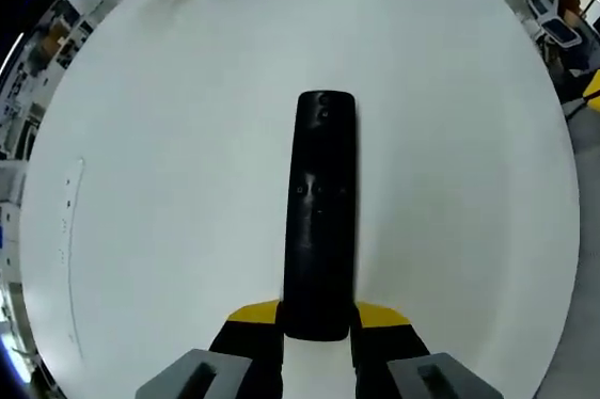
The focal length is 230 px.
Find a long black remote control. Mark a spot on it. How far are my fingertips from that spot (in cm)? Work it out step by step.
Where the fingertips would meet: pixel (317, 276), depth ~ 12.4 cm
Long black remote control: pixel (317, 304), depth ~ 10.8 cm
Ahead = object depth - fingertip depth = 10.8 - 12.4 = -1.6 cm
Right of the fingertips ~ 0.1 cm
Down from the fingertips ~ 1.0 cm
Total distance = sqrt(ahead**2 + right**2 + down**2) = sqrt((-1.6)**2 + 0.1**2 + 1.0**2) = 1.9 cm
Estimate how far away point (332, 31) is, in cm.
17.2
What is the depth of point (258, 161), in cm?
14.8
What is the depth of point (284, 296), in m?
0.113
